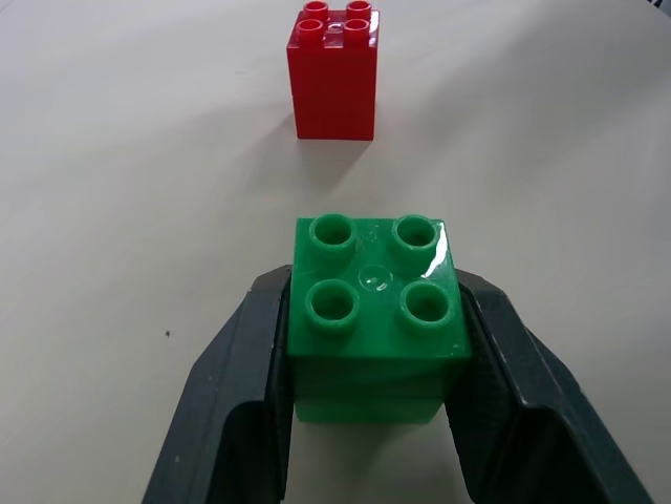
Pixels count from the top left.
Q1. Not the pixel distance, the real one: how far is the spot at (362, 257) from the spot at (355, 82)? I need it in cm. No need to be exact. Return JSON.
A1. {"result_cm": 10}

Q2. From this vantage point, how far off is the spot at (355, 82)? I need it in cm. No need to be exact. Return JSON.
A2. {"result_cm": 16}

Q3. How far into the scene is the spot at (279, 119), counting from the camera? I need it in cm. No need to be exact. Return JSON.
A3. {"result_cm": 19}

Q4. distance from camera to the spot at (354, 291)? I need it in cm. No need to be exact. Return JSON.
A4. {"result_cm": 7}

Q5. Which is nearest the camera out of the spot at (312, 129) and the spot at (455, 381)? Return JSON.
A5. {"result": "spot at (455, 381)"}

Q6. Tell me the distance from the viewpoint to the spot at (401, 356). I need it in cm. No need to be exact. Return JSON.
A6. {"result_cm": 7}

